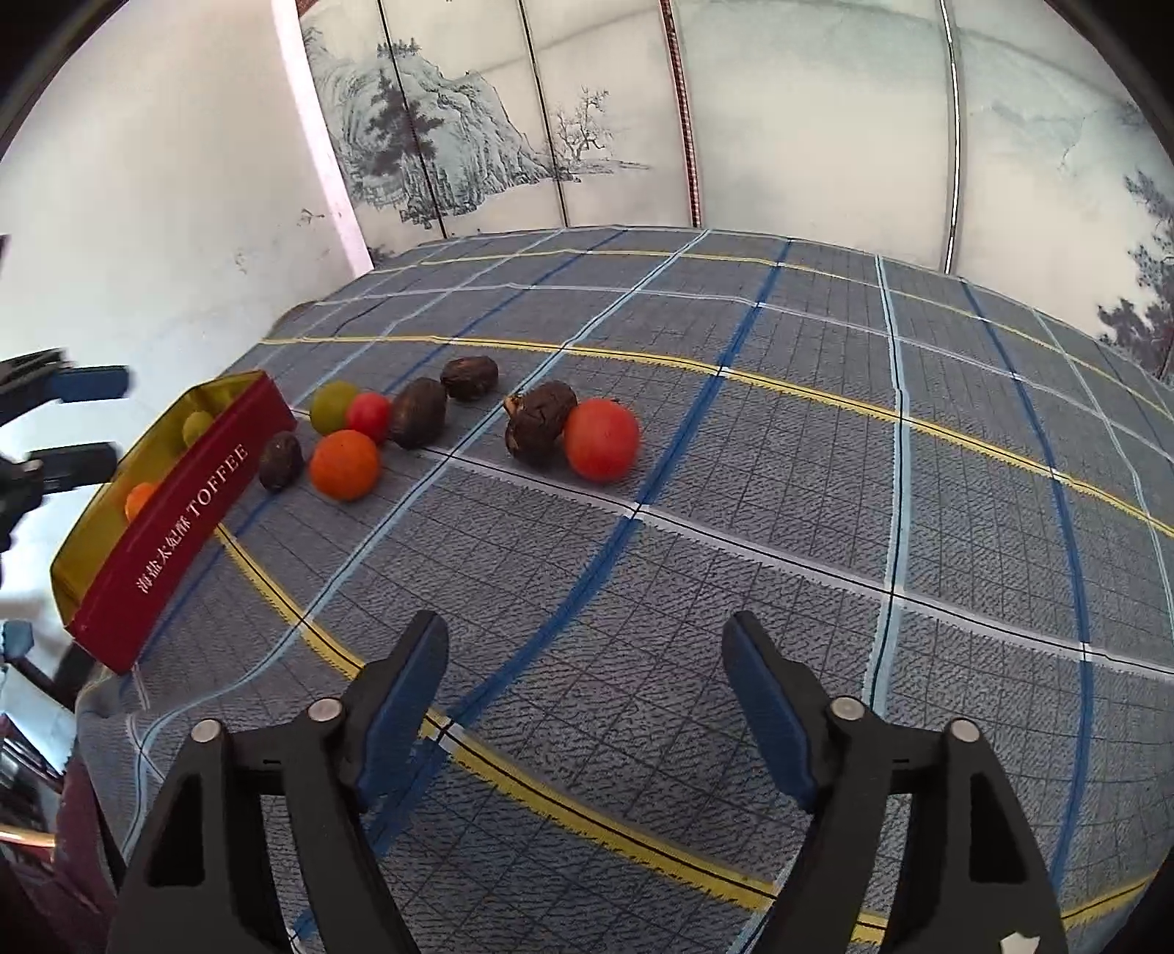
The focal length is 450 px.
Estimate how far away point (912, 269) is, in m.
0.34
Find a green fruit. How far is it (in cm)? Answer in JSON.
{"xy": [332, 398], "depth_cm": 24.0}
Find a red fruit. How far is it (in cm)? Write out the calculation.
Position in the image: (601, 435)
Opposite edges: (592, 480), (608, 400)
Size in pixels = sqrt((608 - 592)^2 + (480 - 400)^2) = 82 px
Physical size: about 3.4 cm
Distance = focal length * physical size / size in pixels = 450 * 3.4 / 82 = 18.7 cm
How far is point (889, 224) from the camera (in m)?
0.54
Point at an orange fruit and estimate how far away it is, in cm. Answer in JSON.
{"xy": [344, 465], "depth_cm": 19.8}
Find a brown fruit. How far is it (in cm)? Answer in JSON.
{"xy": [417, 409], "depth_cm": 21.8}
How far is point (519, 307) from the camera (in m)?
0.35
